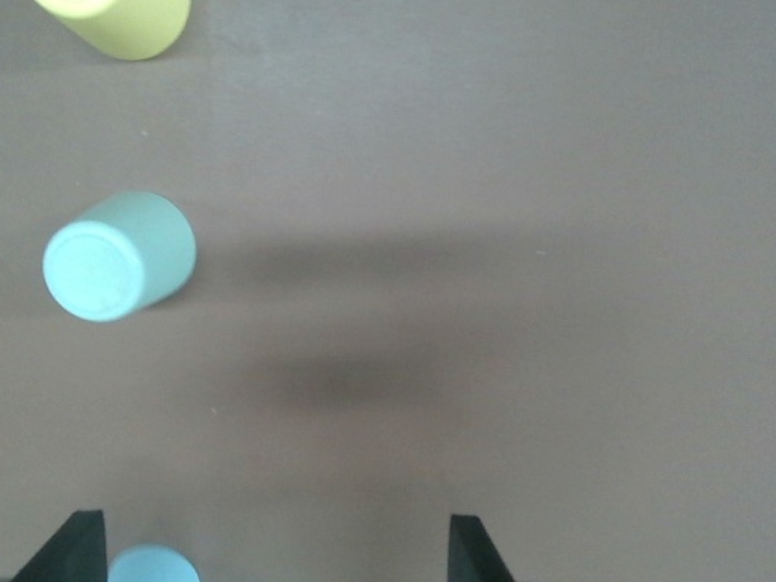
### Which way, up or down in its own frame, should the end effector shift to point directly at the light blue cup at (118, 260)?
up

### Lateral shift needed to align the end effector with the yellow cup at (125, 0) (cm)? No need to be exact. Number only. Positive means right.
-9

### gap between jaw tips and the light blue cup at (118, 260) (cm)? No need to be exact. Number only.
20

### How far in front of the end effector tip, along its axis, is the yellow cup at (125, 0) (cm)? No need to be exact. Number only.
15

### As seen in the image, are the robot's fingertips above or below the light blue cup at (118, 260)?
below

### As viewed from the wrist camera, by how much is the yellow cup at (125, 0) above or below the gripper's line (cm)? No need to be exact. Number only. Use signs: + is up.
20

